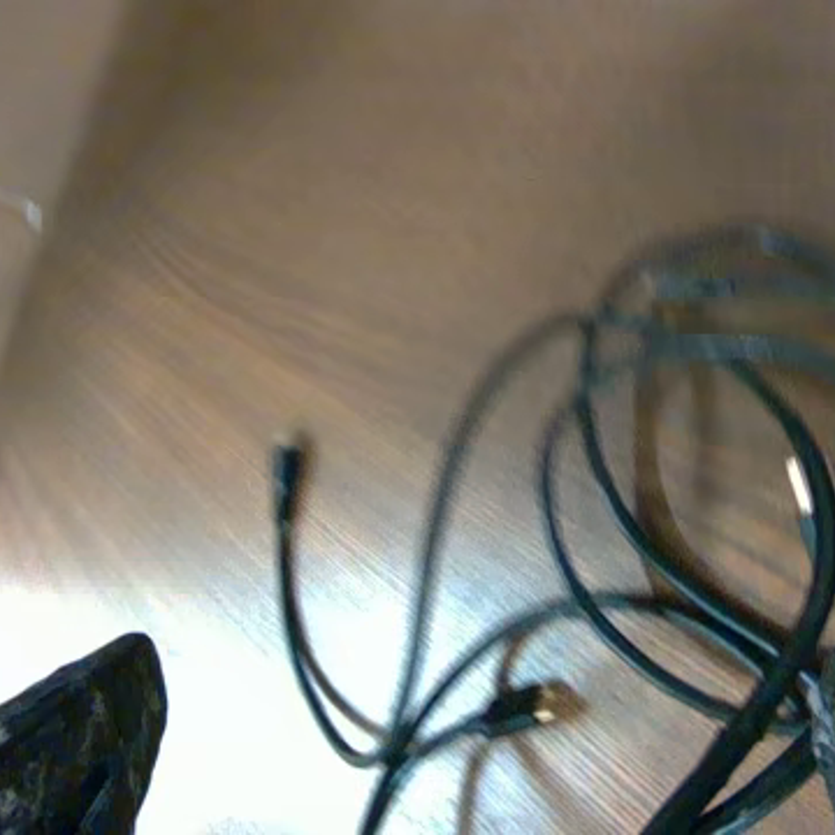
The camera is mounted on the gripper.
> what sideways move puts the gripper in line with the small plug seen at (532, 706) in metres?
0.011 right
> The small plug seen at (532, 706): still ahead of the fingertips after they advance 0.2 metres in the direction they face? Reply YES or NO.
NO.
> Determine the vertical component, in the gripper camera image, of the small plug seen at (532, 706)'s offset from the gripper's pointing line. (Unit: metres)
0.126 down
